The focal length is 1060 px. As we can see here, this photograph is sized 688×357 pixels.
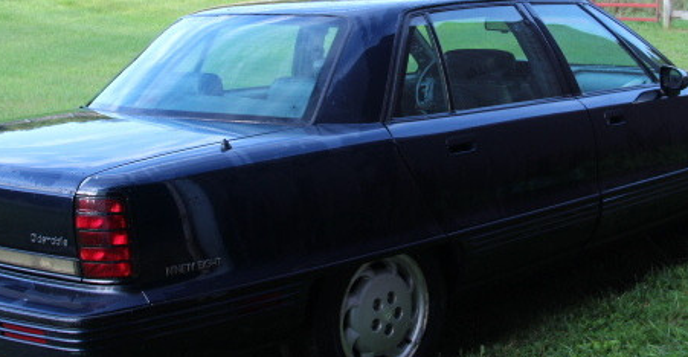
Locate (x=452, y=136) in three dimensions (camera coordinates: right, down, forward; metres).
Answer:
(0.40, -0.15, 3.93)

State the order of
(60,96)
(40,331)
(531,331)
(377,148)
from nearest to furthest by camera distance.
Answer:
1. (40,331)
2. (377,148)
3. (531,331)
4. (60,96)

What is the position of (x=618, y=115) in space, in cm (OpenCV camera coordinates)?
(119, -27, 460)

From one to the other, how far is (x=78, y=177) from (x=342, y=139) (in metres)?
0.93

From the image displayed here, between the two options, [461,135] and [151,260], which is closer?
[151,260]

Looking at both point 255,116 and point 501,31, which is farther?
point 501,31

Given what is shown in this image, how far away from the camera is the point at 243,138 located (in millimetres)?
3519

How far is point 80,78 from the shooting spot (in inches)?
498

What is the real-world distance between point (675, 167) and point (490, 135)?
4.11 ft

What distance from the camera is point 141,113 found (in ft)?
13.4

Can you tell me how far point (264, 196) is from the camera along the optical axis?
3332 mm

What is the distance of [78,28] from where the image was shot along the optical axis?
18.1 meters

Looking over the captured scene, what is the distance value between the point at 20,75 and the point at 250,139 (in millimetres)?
10453

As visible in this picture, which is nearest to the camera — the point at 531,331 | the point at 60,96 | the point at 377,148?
the point at 377,148

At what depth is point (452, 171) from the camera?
12.8 ft

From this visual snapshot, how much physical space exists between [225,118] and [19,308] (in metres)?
1.09

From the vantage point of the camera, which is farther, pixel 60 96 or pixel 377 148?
pixel 60 96

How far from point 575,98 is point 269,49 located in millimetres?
1324

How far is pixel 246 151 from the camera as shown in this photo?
3377mm

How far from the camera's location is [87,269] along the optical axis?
3081 millimetres

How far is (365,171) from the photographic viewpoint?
11.9ft

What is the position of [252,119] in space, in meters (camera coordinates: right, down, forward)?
(-0.33, -0.21, 3.81)

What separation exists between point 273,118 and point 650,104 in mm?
1921
